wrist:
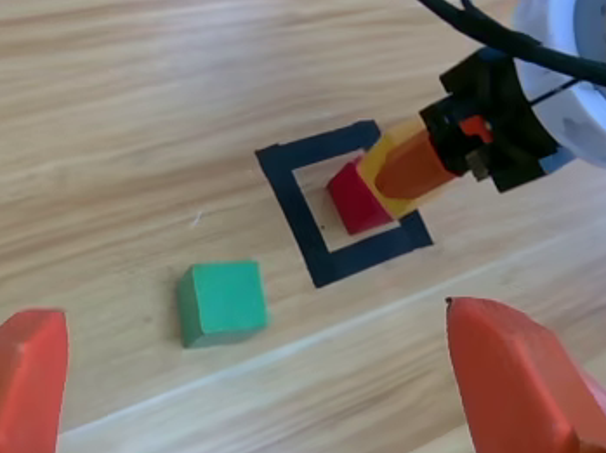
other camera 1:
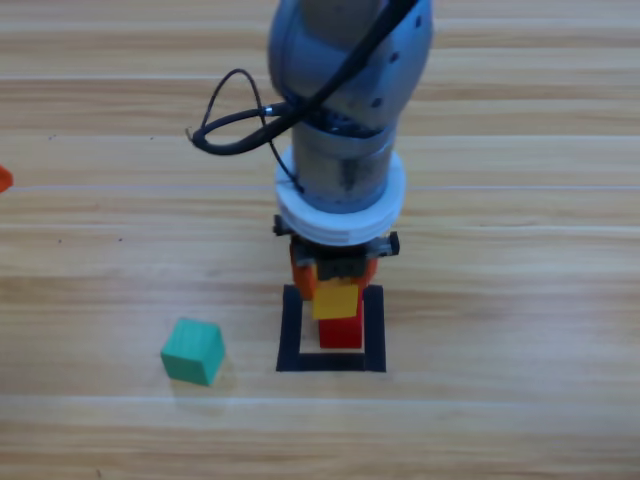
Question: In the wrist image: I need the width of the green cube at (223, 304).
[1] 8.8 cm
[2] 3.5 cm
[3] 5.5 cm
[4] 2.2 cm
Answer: 3

